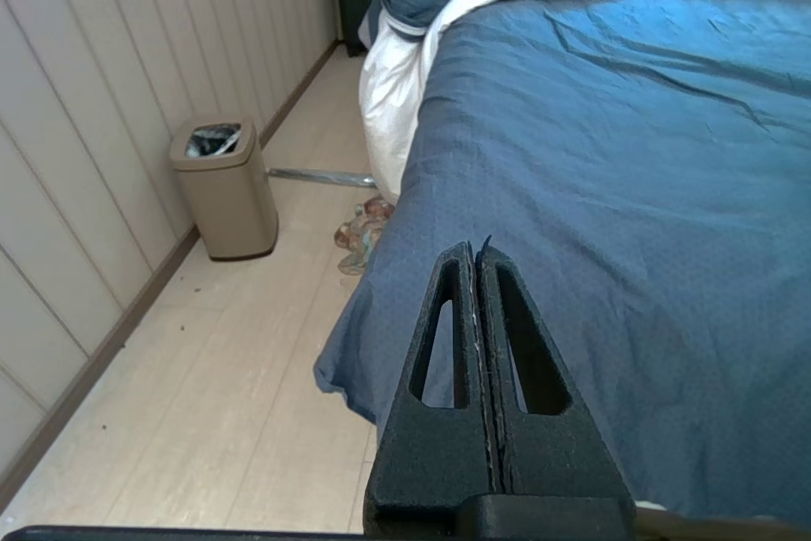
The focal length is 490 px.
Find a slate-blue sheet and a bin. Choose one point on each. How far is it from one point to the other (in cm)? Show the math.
Slate-blue sheet: pixel (637, 143), depth ≈ 52.9 cm
Bin: pixel (217, 164), depth ≈ 112.6 cm
Gap in the image plane ≈ 72.8 cm
Depth gap = 112.6 - 52.9 = 59.7 cm
Distance = √(gap in the image plane² + depth gap²) = √(72.8² + 59.7²) = 94.1 cm
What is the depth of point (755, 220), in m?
0.442
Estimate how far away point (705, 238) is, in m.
0.427
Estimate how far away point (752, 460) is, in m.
0.423
